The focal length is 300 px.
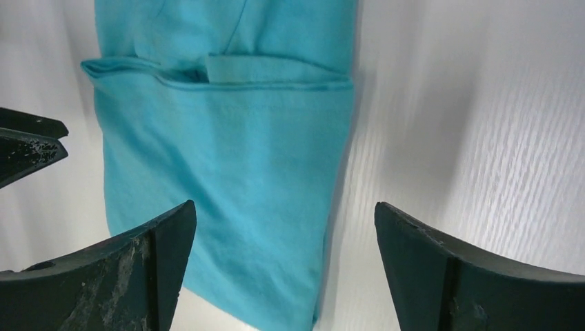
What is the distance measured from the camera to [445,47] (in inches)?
5.85

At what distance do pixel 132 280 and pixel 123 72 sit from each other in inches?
7.91

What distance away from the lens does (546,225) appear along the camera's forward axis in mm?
149

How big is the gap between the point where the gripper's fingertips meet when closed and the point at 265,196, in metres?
0.068

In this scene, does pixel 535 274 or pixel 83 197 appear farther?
pixel 83 197

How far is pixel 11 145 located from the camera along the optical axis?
174 millimetres

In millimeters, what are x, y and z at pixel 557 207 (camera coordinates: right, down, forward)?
(130, 20, 145)

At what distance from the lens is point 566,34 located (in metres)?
0.129

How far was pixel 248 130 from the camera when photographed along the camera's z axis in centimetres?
20.4

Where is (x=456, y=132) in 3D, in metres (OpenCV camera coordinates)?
(0.086, -0.018, 0.156)

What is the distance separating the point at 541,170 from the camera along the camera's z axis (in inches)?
5.69

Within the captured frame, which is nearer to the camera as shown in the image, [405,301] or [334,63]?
[405,301]

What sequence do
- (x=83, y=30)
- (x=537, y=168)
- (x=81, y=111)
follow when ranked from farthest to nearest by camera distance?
(x=81, y=111), (x=83, y=30), (x=537, y=168)

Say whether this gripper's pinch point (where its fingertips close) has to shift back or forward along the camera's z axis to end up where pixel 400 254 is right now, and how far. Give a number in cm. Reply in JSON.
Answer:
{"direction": "back", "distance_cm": 3.3}

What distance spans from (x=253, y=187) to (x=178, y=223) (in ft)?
0.317

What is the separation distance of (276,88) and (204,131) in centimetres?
6.8

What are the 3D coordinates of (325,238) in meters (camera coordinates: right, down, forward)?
(0.022, 0.048, 0.202)

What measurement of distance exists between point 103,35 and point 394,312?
308 mm

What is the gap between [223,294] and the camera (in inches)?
9.69

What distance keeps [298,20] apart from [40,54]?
0.948 ft

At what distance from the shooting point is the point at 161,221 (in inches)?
4.43

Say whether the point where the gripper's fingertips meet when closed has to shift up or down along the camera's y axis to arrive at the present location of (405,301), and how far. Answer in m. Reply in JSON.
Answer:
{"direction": "down", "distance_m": 0.030}

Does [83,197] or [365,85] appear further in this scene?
[83,197]

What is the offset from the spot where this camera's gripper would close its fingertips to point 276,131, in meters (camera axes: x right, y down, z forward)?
(-0.006, -0.044, 0.046)

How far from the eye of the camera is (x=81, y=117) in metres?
0.295

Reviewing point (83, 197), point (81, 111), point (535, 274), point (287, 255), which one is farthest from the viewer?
point (83, 197)
